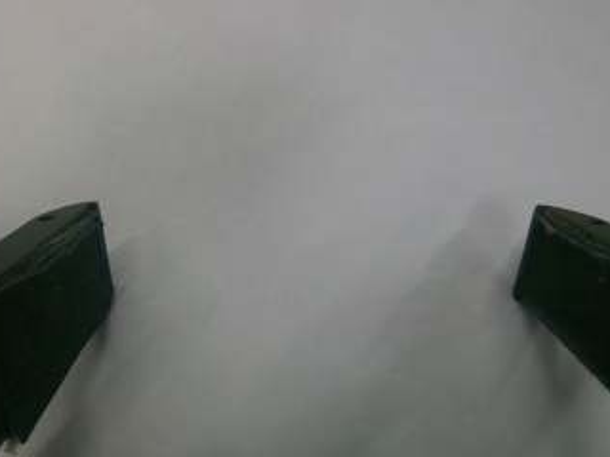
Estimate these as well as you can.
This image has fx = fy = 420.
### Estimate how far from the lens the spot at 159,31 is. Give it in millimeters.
128 millimeters

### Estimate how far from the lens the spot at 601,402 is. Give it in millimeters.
85 millimeters

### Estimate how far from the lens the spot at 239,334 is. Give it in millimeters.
93 millimeters

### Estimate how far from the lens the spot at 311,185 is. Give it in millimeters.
109 millimeters

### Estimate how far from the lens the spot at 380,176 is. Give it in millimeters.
112 millimeters

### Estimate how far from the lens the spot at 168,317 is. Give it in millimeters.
94 millimeters

